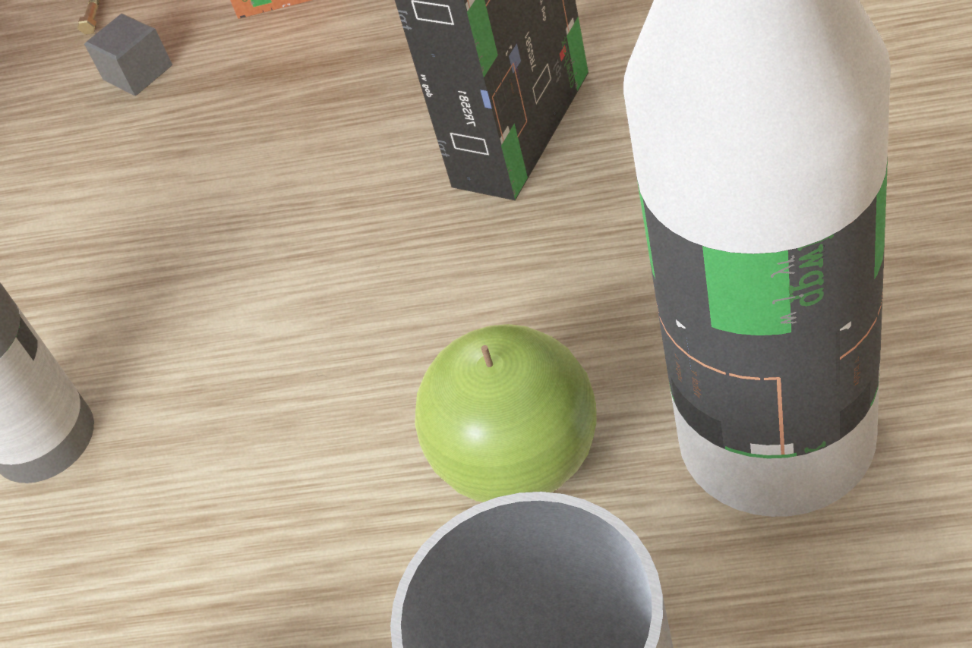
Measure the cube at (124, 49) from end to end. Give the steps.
Physical size ≈ 3.8 cm
Edge pixels: (106, 26), (151, 82)
Size in pixels = √((151 − 106)² + (82 − 26)²) = 72 px
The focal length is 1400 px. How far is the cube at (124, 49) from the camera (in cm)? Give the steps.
Depth = focal length × physical size / size in pixels = 1400 × 3.8 / 72 = 73.9 cm
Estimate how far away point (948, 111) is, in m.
0.636
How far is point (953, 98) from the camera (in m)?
0.641
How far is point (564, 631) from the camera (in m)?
0.480
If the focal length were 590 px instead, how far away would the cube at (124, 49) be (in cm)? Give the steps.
Depth = focal length × physical size / size in pixels = 590 × 3.8 / 72 = 31.1 cm
